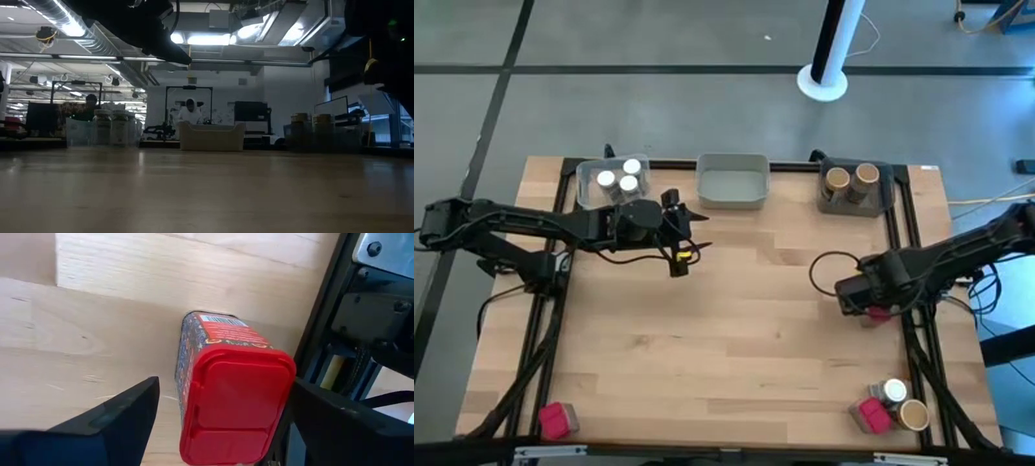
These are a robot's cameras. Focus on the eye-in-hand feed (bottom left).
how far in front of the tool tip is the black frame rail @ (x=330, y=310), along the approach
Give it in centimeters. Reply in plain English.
The fingertips would draw level with the black frame rail @ (x=330, y=310) after a forward move of 6.0 centimeters.
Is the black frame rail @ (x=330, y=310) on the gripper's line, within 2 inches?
no
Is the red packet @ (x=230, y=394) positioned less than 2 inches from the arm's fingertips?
yes
